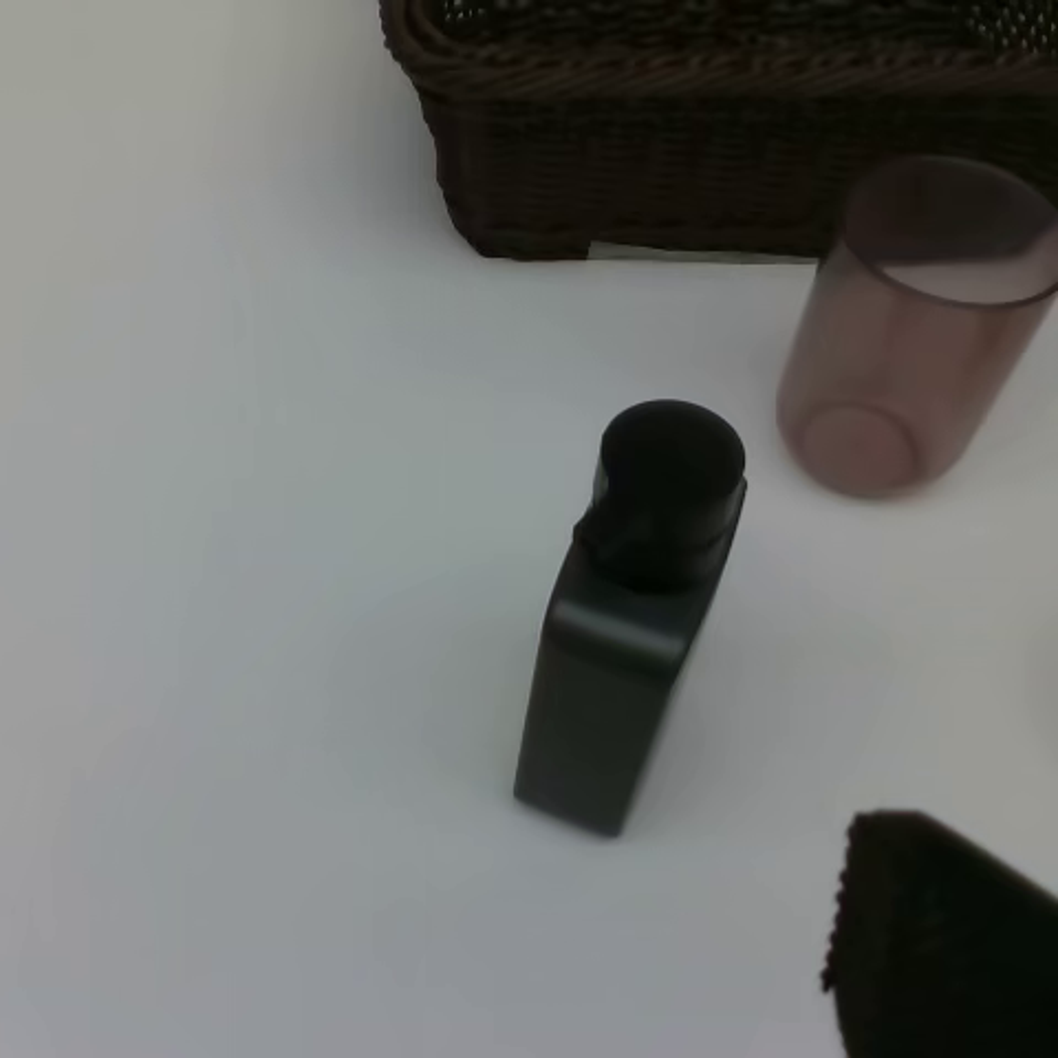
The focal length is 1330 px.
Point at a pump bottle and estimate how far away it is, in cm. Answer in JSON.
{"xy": [629, 640], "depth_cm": 29.7}
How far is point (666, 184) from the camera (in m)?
0.476
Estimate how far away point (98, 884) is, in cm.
37.3
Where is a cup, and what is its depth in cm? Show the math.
Position in the image: (915, 331)
Endpoints: (851, 494), (987, 164)
Apparent size = sqrt((987 - 851)**2 + (494 - 164)**2) = 357 px
Real size ~ 10.8 cm
Distance = focal length * real size / apparent size = 1330 * 10.8 / 357 = 40.2 cm
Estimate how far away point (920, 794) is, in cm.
38.8
